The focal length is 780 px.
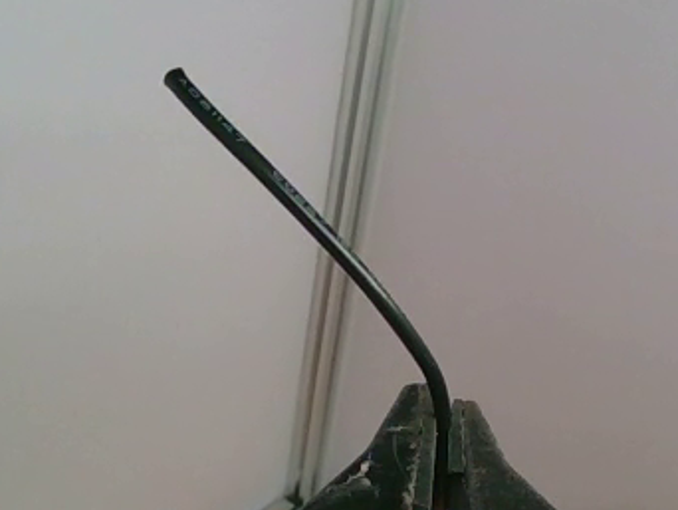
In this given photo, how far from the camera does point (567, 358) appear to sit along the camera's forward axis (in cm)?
73.9

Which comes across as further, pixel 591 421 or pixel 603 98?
pixel 591 421

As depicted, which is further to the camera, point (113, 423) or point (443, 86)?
point (443, 86)

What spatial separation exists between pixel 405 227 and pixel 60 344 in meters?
0.362

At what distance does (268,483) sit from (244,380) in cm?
18.4

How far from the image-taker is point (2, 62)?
0.517 metres

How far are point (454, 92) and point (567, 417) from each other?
0.342 meters

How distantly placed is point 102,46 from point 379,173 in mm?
341

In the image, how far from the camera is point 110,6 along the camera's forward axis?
56.3 centimetres

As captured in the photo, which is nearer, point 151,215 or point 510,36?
point 151,215

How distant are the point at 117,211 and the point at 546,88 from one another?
1.265 feet

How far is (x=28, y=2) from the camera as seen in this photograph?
0.517 meters

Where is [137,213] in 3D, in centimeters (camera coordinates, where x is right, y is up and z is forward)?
(-15.8, 3.2, 64.7)

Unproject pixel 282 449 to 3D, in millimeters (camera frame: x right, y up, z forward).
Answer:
(-68, -239, 954)

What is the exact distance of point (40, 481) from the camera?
0.660m

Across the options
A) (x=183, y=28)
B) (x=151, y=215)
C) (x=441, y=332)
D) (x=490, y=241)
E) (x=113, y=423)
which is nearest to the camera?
(x=183, y=28)

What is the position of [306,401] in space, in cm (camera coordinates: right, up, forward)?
(-3.8, -17.8, 94.3)

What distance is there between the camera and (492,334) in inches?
30.98

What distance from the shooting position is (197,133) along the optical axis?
0.667 metres

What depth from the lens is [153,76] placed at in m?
0.612

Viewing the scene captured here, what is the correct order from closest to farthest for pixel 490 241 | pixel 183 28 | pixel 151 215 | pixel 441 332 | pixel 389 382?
pixel 183 28 → pixel 151 215 → pixel 490 241 → pixel 441 332 → pixel 389 382

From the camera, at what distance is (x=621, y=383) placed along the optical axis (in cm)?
70.9

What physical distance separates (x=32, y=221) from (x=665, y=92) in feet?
1.661
